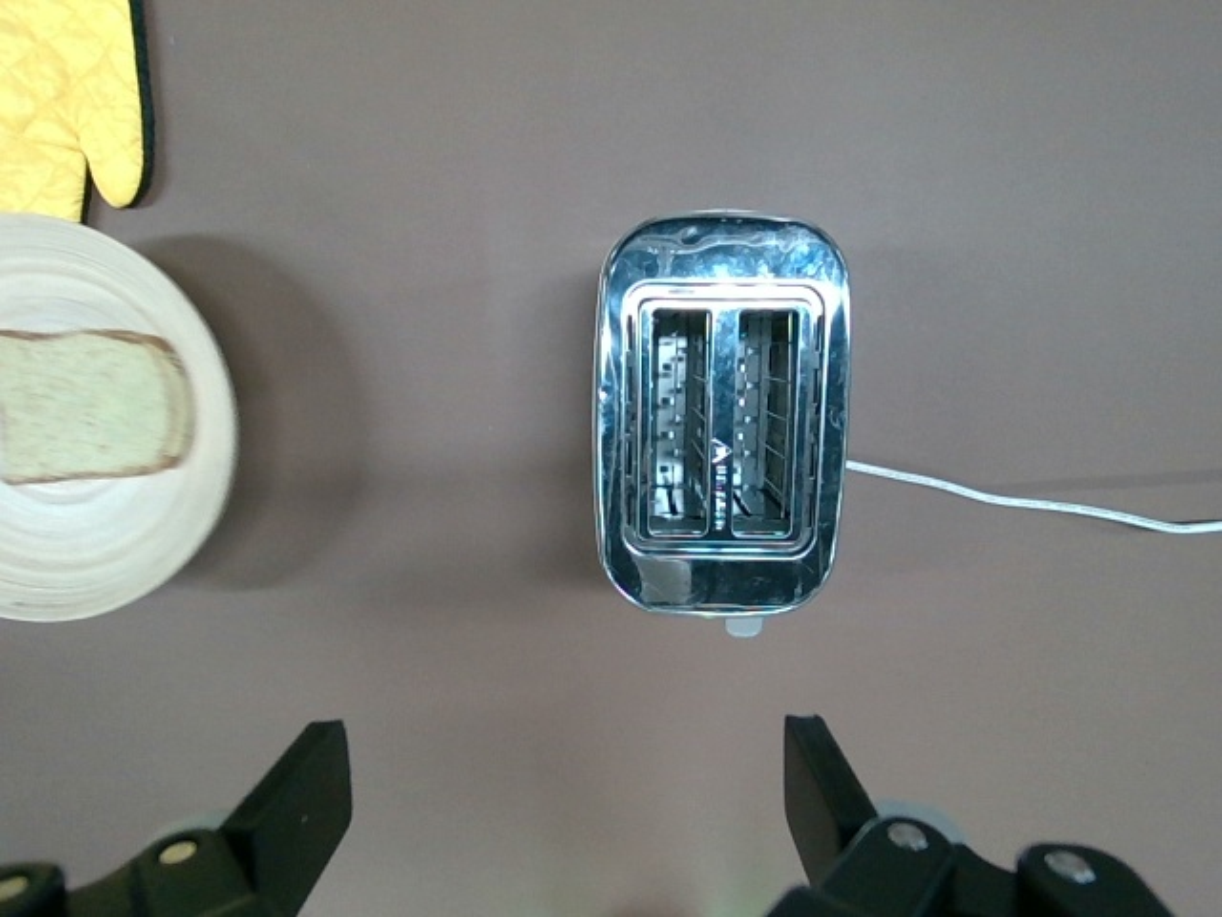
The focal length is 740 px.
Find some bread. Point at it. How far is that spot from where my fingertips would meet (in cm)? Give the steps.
Where the fingertips would meet: at (567, 730), depth ≈ 16.4 cm
Bread: at (96, 402), depth ≈ 61.7 cm
Ahead = object depth − fingertip depth = 61.7 − 16.4 = 45.3 cm
Right of the fingertips ≈ -42.7 cm
Down from the fingertips ≈ -11.0 cm
Total distance = √(ahead² + right² + down²) = √(45.3² + (-42.7)² + (-11.0)²) = 63.2 cm
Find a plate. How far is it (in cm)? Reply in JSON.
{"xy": [86, 545], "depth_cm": 65.1}
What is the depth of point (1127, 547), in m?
0.634
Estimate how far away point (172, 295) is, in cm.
59.0
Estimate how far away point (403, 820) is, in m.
0.695
